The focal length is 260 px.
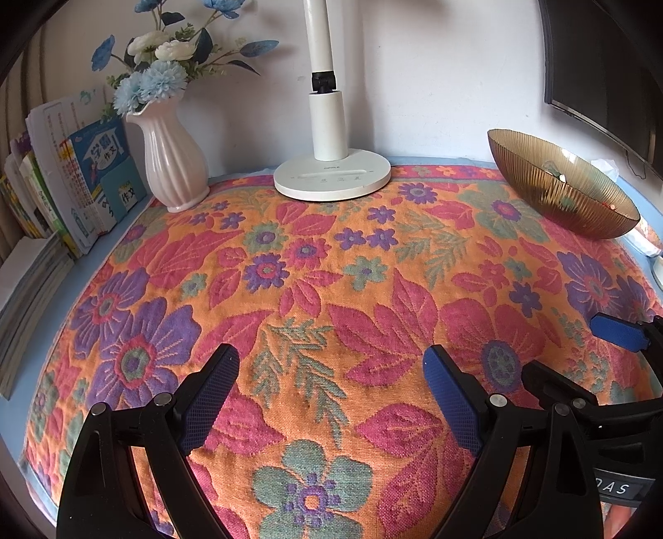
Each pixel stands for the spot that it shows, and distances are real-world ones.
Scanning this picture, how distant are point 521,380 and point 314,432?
12.0cm

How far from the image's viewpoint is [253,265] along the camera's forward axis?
209 mm

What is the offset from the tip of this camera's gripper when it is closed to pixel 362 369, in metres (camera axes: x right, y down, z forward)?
(0.019, 0.017, 0.005)

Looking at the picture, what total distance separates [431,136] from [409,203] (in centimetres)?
22.5

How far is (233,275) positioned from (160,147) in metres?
0.221

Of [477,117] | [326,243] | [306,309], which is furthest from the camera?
[477,117]

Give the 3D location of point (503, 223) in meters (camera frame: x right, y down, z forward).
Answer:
(0.190, -0.058, 0.225)

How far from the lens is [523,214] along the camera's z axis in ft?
0.772

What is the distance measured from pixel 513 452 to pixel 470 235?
0.211 m

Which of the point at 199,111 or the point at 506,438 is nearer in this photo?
the point at 506,438

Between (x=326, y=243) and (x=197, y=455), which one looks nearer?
(x=197, y=455)

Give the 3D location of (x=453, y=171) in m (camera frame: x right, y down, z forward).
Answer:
(0.182, -0.154, 0.315)

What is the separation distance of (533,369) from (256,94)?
1.556 ft

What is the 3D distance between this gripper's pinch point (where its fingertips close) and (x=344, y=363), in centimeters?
2.0

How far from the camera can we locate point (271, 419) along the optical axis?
0.388 ft

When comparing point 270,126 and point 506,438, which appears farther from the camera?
point 270,126

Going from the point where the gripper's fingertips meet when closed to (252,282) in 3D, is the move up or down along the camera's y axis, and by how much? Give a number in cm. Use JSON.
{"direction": "up", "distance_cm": 3.1}

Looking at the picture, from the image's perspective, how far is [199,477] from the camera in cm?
9.1

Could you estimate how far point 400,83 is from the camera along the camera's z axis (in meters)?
0.313

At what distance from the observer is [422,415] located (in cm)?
11.1

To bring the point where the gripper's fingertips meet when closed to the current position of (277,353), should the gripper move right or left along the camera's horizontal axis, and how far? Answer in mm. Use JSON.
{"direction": "left", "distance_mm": 31}

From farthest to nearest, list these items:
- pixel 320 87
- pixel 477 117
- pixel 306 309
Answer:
pixel 477 117
pixel 320 87
pixel 306 309

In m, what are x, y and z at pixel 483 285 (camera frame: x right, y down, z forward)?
(0.119, 0.006, 0.170)

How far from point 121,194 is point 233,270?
0.397m

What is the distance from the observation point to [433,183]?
295 mm

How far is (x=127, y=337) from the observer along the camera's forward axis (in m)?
0.158

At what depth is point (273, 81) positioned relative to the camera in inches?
12.29
